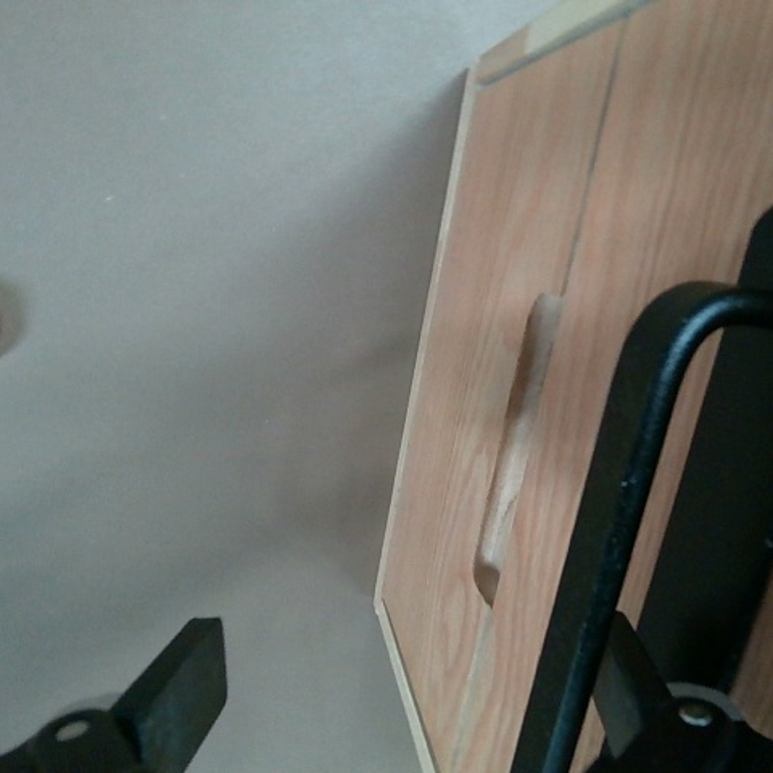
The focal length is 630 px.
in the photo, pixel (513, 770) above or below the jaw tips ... Below
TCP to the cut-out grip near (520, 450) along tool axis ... 7.4cm
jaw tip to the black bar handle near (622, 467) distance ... 7.5cm
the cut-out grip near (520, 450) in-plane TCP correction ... Right: 3.9cm / up: 2.0cm
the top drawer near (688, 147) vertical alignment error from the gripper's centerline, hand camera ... Up: 11.5cm
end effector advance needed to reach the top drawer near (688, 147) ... 1.5cm
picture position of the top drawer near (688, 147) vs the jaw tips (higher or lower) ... Higher
